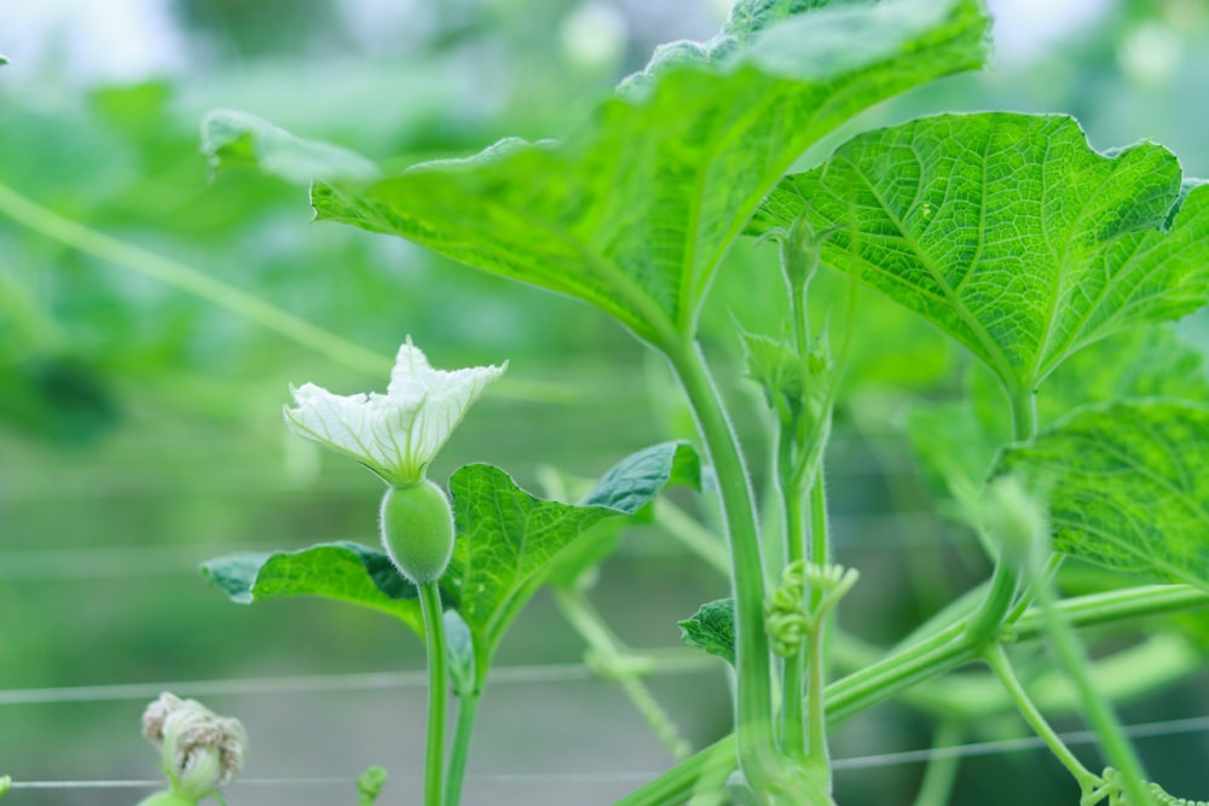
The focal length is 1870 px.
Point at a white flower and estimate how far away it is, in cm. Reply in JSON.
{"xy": [392, 415], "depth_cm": 56.4}
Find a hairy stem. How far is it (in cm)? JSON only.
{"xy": [742, 568], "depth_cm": 56.4}
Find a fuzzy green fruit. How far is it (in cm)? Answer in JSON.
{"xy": [417, 531], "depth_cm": 57.6}
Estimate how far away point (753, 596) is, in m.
0.564
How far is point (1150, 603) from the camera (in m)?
0.665
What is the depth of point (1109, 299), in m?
0.653
